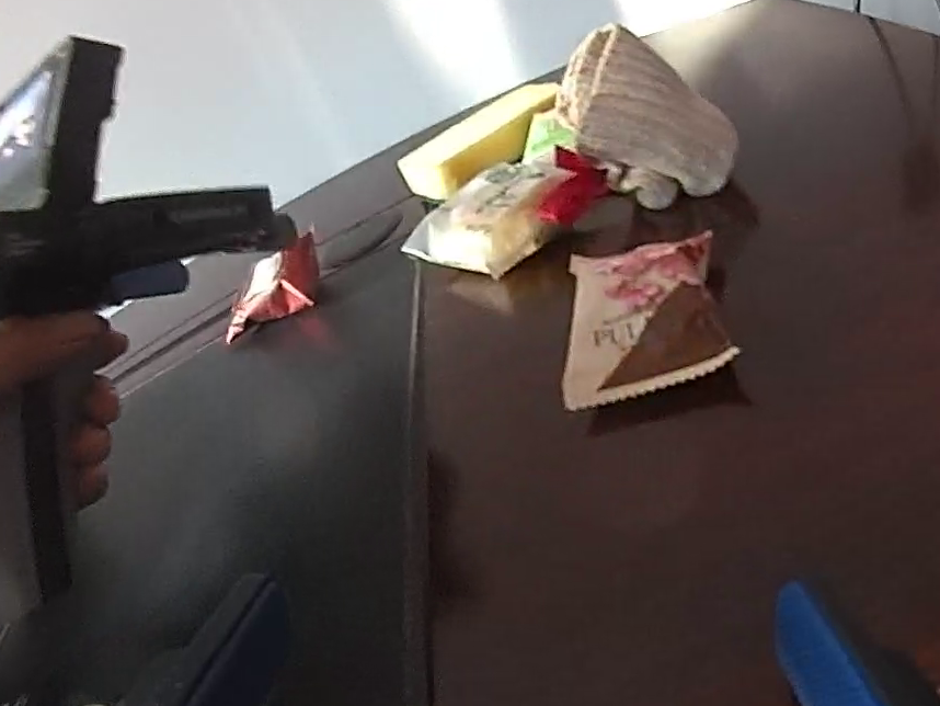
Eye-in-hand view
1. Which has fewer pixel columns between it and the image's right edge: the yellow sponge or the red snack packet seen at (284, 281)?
The yellow sponge
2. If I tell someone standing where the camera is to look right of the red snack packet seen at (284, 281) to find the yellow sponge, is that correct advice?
Yes
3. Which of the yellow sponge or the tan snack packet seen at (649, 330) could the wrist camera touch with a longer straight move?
The yellow sponge
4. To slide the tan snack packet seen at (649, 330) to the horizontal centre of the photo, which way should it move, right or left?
Left
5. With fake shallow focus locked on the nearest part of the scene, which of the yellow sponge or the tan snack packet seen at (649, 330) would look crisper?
The tan snack packet
